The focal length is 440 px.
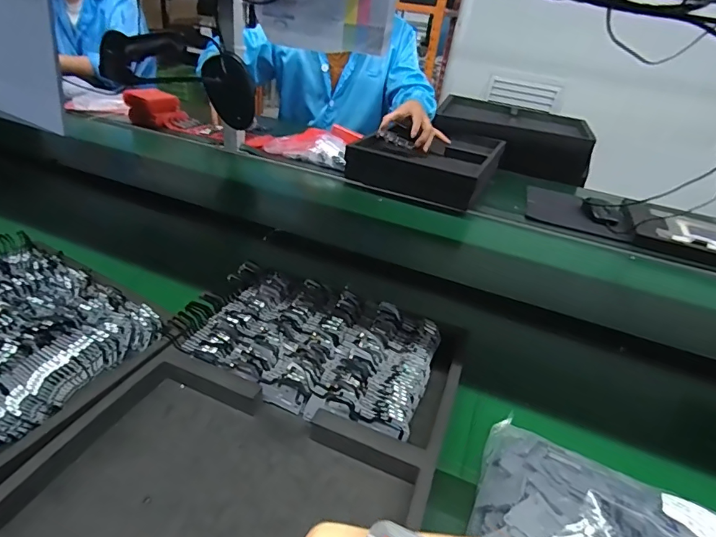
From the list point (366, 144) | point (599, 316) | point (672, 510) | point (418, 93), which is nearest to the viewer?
point (672, 510)

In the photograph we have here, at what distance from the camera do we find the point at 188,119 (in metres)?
1.270

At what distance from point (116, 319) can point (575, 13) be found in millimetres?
2543

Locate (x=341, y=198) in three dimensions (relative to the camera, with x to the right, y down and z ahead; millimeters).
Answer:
(-42, -171, 1093)

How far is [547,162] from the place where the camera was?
1234 millimetres

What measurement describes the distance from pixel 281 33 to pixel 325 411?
0.835 m

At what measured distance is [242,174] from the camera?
3.826 ft

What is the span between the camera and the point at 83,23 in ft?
5.345

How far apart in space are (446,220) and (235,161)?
1.859 ft

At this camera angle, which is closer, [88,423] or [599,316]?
[88,423]

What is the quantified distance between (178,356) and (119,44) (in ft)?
2.342

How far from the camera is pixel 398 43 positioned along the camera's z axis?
4.551 feet

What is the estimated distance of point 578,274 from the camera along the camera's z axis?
2.977ft

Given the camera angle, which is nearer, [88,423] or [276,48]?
[88,423]

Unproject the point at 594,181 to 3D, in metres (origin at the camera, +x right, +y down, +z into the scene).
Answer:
(1.303, -0.478, 2.544)

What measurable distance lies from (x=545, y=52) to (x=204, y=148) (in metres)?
2.011

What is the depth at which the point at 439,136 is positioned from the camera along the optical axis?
109.4cm

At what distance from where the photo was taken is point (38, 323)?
17.94 inches

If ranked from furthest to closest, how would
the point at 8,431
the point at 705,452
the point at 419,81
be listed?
the point at 419,81 > the point at 705,452 > the point at 8,431

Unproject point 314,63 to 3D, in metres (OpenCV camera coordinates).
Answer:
(-0.138, -0.635, 1.401)

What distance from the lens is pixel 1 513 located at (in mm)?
307

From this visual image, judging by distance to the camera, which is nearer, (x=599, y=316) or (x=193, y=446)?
(x=193, y=446)

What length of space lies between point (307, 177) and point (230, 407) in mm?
795
